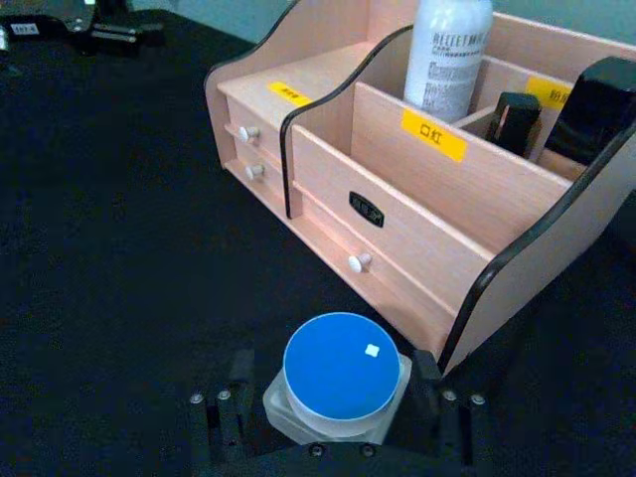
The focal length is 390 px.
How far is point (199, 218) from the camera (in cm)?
33.4
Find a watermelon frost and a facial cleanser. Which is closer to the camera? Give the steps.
Watermelon frost: at (340, 369), depth ~ 17.5 cm
Facial cleanser: at (449, 55), depth ~ 22.6 cm
Depths: 17.5 < 22.6
Closer to the camera: watermelon frost
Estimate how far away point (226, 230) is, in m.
0.324
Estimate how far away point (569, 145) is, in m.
0.200
